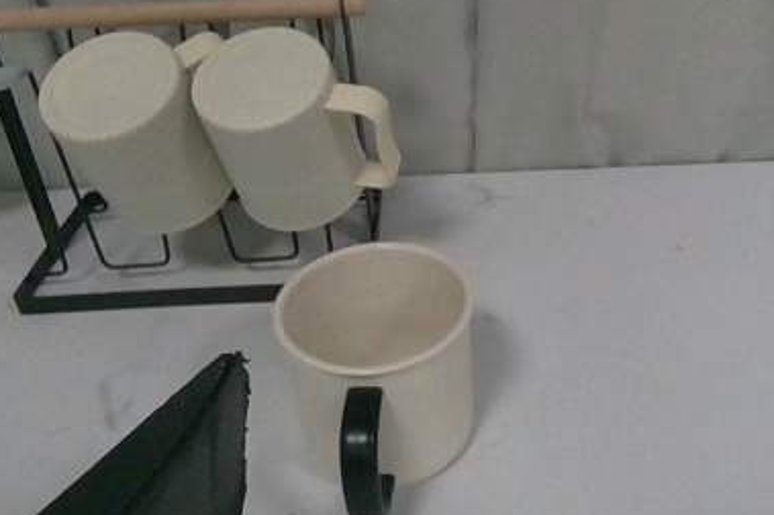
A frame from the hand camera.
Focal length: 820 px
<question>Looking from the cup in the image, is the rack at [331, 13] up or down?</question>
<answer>up</answer>
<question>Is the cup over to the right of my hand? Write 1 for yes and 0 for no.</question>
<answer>0</answer>
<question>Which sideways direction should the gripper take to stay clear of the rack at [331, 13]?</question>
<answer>right</answer>
